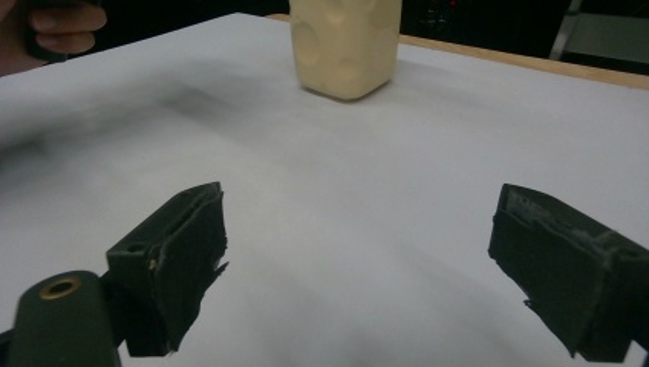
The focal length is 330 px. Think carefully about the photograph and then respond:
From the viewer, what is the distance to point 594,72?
1.262 ft

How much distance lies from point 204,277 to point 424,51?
416 millimetres

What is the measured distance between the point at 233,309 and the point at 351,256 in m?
0.066

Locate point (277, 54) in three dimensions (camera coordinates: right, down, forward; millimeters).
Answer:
(-60, -169, 435)

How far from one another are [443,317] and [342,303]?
1.84 inches

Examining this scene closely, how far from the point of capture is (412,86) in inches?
13.38

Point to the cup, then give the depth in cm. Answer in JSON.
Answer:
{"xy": [348, 46], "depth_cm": 27.8}

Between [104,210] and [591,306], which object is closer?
[591,306]

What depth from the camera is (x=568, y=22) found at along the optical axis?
52.41 inches

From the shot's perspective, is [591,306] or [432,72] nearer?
[591,306]

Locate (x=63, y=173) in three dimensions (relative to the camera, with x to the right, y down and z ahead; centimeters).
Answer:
(-20.2, -0.7, 25.6)

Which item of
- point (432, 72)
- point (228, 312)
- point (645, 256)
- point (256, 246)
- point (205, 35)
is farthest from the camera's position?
point (205, 35)

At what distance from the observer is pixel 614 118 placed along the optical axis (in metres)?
0.270

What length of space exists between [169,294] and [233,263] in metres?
0.119

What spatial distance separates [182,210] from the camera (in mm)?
75

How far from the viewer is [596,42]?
1.321 meters

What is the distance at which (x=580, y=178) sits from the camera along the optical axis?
0.218 m

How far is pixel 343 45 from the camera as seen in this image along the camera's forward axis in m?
0.278
